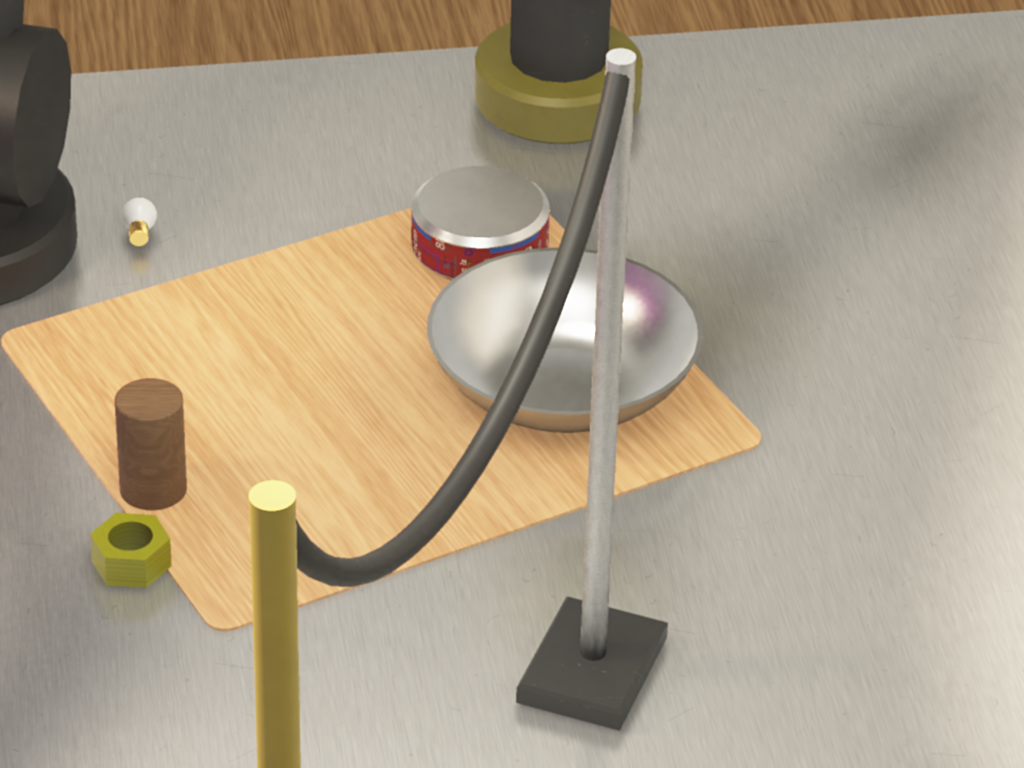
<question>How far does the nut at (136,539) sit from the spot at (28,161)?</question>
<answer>0.27 meters</answer>
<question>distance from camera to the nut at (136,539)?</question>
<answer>2.03 meters</answer>
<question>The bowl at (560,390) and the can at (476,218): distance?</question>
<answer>0.14 meters</answer>
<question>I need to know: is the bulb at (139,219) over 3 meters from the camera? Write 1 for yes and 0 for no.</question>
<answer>0</answer>
